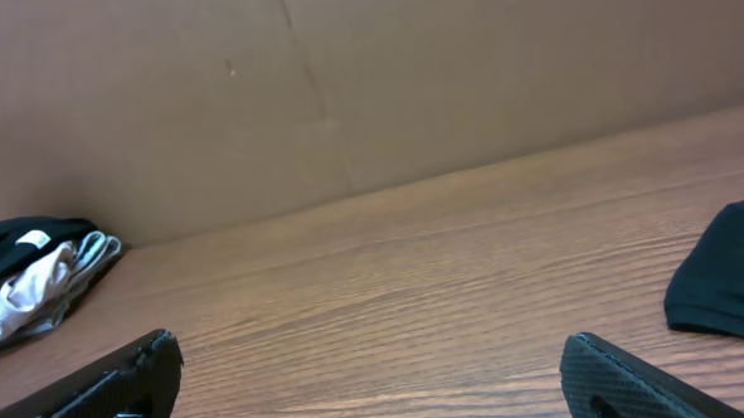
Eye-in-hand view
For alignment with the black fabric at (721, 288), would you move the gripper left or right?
right
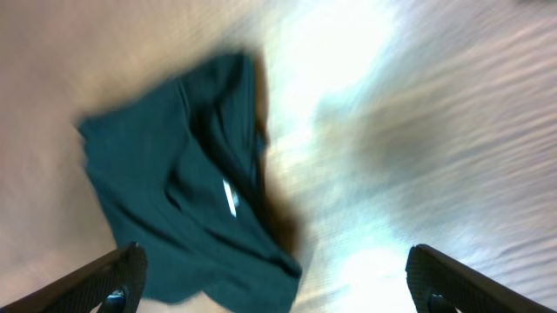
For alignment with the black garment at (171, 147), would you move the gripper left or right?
left
